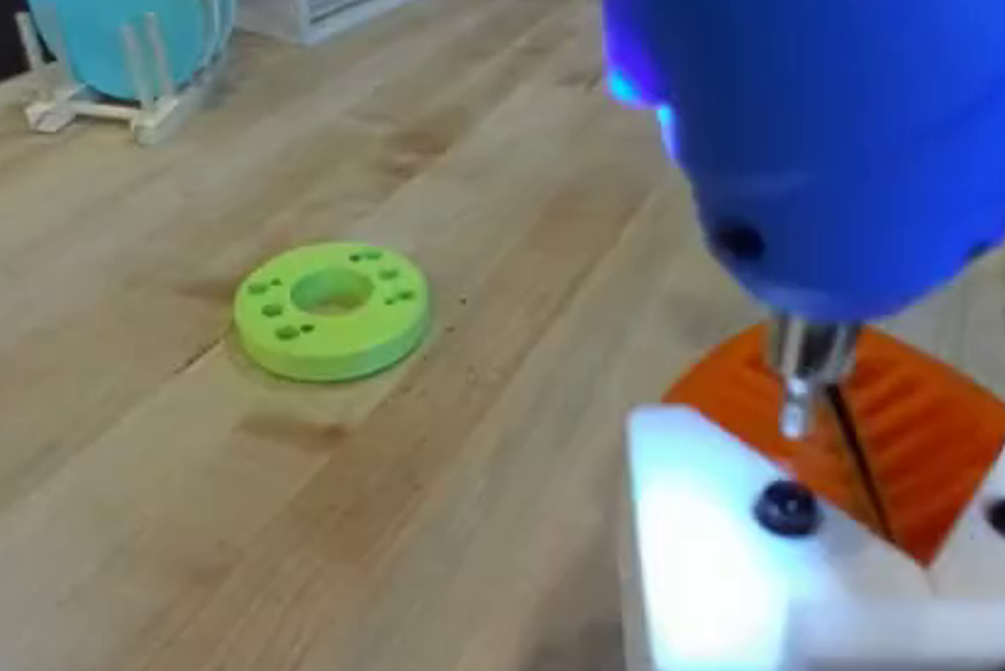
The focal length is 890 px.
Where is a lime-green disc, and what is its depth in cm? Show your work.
Location: (335, 298)
Opposite edges: (235, 313), (428, 313)
Span in the image = 428 − 235 = 193 px
True span ≈ 8.8 cm
Depth = focal length × true span ÷ span in the image = 890 × 8.8 ÷ 193 = 40.6 cm
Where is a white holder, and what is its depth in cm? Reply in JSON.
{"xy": [69, 101], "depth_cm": 58.2}
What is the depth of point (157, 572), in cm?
32.1
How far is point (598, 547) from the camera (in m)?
0.342
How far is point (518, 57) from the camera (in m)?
0.717
